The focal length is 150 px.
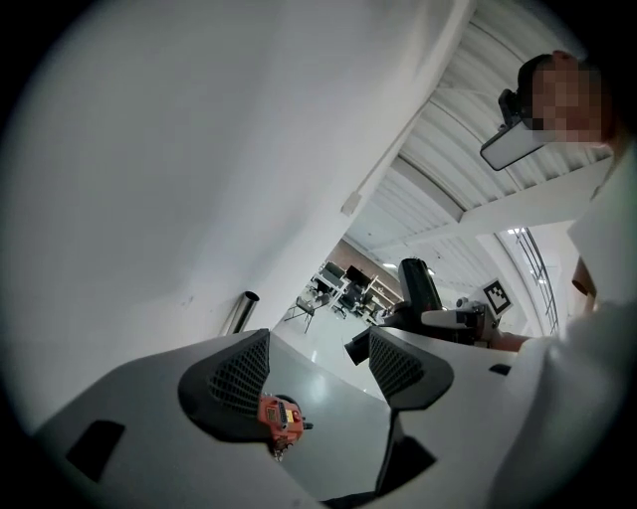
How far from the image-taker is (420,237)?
2633mm

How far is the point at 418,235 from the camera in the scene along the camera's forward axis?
2.741 meters

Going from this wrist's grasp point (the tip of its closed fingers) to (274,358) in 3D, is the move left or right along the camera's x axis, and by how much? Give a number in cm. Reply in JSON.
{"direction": "left", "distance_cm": 44.9}

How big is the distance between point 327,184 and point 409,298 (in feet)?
0.894

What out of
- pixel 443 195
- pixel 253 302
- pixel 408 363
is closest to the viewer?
pixel 408 363

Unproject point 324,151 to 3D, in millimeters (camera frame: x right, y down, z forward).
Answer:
(9, -149, 188)

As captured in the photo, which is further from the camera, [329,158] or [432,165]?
[432,165]

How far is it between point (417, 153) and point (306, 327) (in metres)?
3.160

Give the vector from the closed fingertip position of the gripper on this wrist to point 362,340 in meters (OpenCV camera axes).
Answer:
(0.060, 0.078, 0.101)

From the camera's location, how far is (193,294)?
0.129 m

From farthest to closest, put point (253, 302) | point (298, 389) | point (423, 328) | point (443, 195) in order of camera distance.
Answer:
point (443, 195) → point (298, 389) → point (253, 302) → point (423, 328)

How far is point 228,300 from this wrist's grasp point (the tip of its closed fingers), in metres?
0.192

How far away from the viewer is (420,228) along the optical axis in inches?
101.84

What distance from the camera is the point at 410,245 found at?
3.301 metres

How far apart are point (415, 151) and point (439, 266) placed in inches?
117.53

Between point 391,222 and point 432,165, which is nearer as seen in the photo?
point 432,165

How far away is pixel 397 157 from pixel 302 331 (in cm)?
301.8

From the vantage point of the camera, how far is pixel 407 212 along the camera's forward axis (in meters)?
2.490

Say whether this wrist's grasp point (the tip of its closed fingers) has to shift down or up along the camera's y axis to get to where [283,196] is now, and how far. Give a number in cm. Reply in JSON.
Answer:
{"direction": "up", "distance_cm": 12.9}

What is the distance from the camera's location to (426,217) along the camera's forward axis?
220.3 cm

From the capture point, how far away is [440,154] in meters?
1.130

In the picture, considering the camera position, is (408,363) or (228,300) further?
(228,300)

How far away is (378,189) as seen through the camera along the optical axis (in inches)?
98.38

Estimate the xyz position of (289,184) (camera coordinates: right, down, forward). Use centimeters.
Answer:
(-3.6, -8.8, 17.2)

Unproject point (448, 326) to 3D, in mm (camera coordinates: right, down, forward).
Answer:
(203, 111, 180)

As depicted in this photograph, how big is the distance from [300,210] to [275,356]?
5.172 feet

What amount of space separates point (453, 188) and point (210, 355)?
2273 mm
